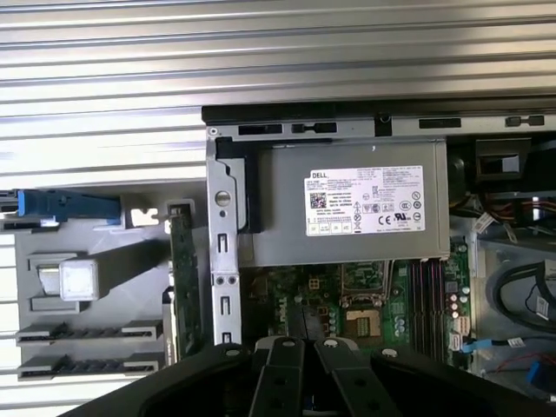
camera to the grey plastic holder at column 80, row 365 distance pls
36.9 centimeters.
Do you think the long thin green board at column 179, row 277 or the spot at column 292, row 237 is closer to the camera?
The spot at column 292, row 237.
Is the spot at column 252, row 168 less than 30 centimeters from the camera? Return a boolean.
True
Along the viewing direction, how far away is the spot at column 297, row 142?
21.7 centimeters.
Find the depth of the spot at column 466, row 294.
36.5 centimeters.
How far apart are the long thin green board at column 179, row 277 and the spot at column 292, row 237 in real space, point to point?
13.4 centimeters.
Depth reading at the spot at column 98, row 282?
23.6 centimeters.
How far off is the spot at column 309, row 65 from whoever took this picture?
37.6 centimeters.
